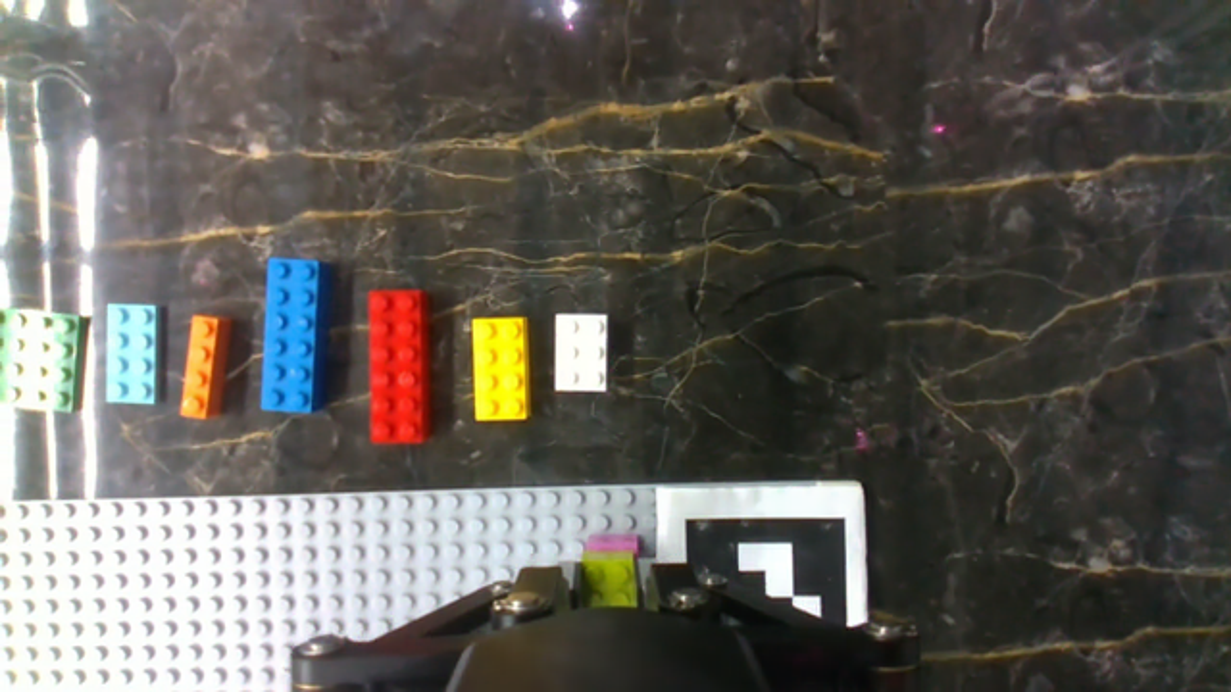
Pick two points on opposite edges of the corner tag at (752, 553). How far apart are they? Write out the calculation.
Physical size ≈ 6.5 cm
Opposite edges: (658, 553), (864, 553)
Apparent size = 864 - 658 = 206 px
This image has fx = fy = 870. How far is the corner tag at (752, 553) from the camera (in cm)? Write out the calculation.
Depth = focal length * physical size / apparent size = 870 * 6.5 / 206 = 27.5 cm
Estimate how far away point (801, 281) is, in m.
0.274
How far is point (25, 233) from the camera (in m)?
0.283
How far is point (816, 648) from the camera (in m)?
0.129
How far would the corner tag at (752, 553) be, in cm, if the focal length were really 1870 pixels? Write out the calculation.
Depth = focal length * physical size / apparent size = 1870 * 6.5 / 206 = 59.0 cm
